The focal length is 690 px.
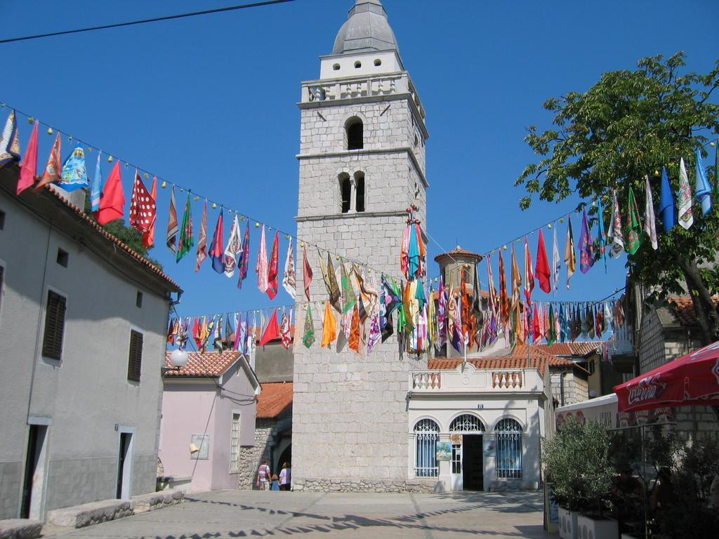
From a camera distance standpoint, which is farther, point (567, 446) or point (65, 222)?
point (65, 222)

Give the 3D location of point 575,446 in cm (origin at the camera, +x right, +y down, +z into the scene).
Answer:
(338, 277, 1077)

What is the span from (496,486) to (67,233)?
17263 mm

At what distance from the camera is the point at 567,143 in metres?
16.1

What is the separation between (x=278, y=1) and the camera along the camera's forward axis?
955cm

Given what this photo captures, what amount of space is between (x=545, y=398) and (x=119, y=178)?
62.9 ft

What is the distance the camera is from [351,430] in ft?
86.9

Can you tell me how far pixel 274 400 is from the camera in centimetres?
3481

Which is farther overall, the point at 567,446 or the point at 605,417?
the point at 605,417

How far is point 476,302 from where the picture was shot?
19.5 meters

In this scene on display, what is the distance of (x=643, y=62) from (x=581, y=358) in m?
25.5

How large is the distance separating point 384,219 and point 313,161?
425 centimetres

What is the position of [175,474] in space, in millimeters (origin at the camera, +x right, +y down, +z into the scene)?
(-6295, 7014, 23469)

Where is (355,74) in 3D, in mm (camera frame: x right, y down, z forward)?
(-174, -8799, 31031)

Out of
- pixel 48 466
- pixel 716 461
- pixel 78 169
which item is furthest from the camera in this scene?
pixel 48 466

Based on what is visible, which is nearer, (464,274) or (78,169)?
(78,169)

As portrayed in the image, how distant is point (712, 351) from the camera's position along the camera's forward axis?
857 cm

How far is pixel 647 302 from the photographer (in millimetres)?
15812

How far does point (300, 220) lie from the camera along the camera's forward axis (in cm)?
2905

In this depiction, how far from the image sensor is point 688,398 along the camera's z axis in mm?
8406

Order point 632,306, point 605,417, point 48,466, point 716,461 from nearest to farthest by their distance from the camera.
point 716,461
point 48,466
point 605,417
point 632,306

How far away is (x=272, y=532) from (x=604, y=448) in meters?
6.29

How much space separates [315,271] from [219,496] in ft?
34.0
